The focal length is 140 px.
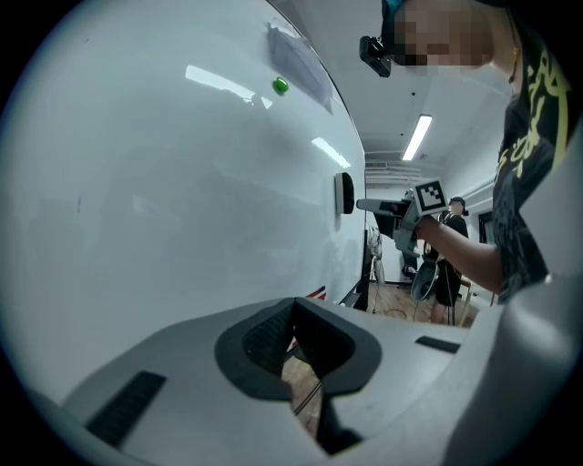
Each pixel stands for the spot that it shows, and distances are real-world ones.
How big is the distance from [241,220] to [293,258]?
108 mm

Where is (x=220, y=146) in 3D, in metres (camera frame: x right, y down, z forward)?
(-0.070, -0.084, 0.114)

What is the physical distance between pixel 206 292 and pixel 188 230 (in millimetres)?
59

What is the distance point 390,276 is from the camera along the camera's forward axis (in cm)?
313.3

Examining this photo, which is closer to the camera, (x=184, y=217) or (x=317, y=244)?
(x=184, y=217)

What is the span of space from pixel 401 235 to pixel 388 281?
3.952 metres

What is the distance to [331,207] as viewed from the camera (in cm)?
33.2

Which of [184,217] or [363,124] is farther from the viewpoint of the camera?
[363,124]

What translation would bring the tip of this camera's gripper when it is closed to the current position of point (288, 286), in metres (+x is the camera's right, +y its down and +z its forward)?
(-0.014, 0.032, 0.095)

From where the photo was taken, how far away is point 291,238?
0.682 ft

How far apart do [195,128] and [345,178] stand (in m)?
0.341

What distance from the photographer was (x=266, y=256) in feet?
0.554

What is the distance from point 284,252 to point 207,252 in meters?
0.108

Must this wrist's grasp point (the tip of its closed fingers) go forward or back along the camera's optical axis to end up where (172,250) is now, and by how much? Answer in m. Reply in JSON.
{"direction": "back", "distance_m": 0.022}

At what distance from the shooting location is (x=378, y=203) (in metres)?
0.280

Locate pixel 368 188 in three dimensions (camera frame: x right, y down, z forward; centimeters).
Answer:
(233.3, -131.7, 378.2)

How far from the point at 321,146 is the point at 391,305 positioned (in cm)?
279.6

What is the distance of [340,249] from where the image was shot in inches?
15.80

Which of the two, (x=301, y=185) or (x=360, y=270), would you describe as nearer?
(x=301, y=185)

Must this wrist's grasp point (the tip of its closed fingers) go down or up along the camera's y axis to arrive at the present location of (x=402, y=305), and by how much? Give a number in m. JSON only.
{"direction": "down", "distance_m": 1.277}

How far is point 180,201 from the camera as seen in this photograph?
9.1 cm

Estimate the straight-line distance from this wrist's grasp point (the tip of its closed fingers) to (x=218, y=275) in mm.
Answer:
80

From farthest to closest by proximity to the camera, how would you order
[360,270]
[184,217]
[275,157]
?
[360,270]
[275,157]
[184,217]

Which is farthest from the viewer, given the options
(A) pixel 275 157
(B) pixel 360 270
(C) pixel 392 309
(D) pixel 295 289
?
(C) pixel 392 309

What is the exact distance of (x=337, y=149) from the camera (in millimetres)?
382

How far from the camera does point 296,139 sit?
0.695 feet

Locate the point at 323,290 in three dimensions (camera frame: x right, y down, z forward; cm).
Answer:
(7.7, 14.4, 31.3)
